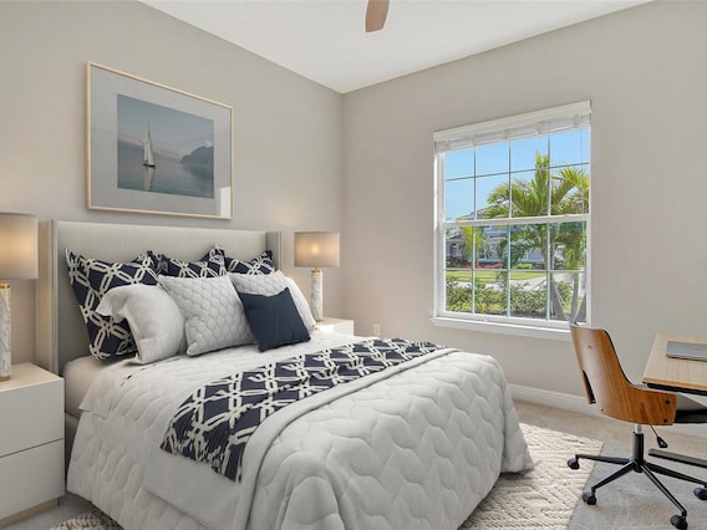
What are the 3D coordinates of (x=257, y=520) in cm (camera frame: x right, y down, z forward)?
(-28, 75, 130)

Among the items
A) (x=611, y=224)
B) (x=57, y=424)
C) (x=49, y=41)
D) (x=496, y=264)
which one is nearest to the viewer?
(x=57, y=424)

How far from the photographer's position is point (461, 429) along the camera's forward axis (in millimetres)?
1916

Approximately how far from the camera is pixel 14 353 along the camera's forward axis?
93.7 inches

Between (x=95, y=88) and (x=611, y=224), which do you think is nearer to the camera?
(x=95, y=88)

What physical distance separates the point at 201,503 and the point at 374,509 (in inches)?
22.4

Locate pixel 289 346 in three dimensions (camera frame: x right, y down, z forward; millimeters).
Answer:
(-376, 476, 2605)

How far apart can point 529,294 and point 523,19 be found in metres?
2.02

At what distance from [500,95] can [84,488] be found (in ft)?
12.2

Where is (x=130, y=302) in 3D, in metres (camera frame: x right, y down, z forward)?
(-1.16, 0.20, 2.29)

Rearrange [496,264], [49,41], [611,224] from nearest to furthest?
[49,41]
[611,224]
[496,264]

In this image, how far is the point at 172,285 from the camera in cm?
247

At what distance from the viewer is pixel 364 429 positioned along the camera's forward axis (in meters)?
1.48

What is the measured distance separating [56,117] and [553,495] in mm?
3330

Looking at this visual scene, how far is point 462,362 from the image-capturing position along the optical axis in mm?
2254

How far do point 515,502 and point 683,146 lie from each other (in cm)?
241

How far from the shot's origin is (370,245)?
4.40m

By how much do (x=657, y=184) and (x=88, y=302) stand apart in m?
3.55

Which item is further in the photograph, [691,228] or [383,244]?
[383,244]

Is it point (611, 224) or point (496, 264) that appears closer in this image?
point (611, 224)

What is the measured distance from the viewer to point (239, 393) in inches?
65.5

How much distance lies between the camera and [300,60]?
3.81m

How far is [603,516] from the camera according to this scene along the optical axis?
2030 mm
